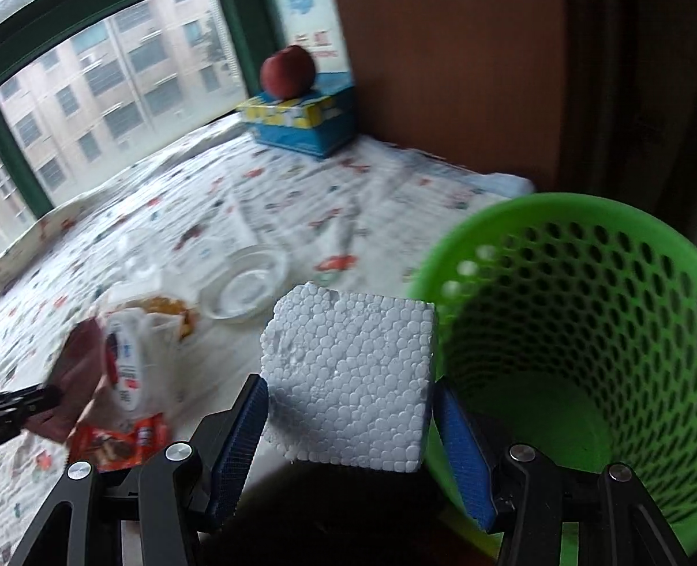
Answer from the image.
I want to know how far the spot at [558, 241] is from the green basket at [636, 324]. Roughly is fine. Answer: Best guess: 0.12 m.
I want to know how far the spot at [142, 147] is from the foam block at [348, 370]. Roughly is fine. Answer: Best guess: 0.84 m.
I want to know how far the spot at [280, 256] is from the spot at [139, 75]. Roughly is fine. Answer: Best guess: 0.67 m.
I want to know how far the spot at [428, 384] is from the spot at [211, 58]. Roughly is fine. Answer: Best guess: 0.91 m.
What's the depth to the spot at [558, 241]? Roughly is fine. Answer: Its depth is about 0.26 m.
